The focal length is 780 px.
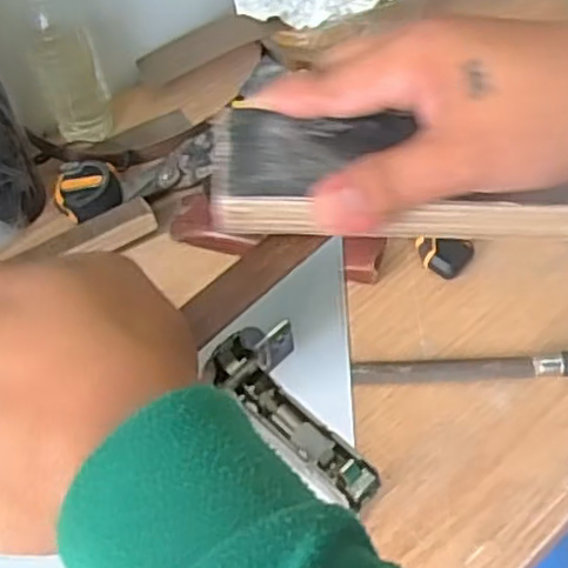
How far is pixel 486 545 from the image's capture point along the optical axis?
1.855ft

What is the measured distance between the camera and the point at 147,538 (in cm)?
19.7

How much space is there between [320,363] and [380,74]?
136mm

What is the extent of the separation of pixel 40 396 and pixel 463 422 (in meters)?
0.450

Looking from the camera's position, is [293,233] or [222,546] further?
[293,233]

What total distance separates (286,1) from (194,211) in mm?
259

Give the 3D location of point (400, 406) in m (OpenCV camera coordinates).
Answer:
(0.092, 0.097, 0.627)

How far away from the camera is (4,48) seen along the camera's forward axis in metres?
0.740

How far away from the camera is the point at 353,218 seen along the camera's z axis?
11.48 inches

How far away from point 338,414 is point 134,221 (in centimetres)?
40.1

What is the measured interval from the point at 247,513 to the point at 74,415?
0.217 ft

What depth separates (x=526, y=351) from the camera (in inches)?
25.94

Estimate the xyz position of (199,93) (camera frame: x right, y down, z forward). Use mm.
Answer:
(-91, -205, 834)

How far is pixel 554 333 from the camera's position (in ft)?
2.169

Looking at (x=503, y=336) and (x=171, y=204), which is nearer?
(x=503, y=336)

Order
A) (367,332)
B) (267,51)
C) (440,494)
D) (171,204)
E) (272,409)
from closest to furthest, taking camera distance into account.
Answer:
(272,409) < (440,494) < (367,332) < (171,204) < (267,51)

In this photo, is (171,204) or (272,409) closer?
(272,409)

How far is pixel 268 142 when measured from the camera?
12.61 inches

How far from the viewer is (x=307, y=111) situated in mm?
319

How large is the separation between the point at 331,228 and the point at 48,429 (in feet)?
0.410

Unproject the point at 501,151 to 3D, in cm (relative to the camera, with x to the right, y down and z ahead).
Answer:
(7.5, -4.6, 27.1)

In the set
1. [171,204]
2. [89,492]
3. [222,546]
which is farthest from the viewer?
[171,204]

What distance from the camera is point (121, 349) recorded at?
0.781ft
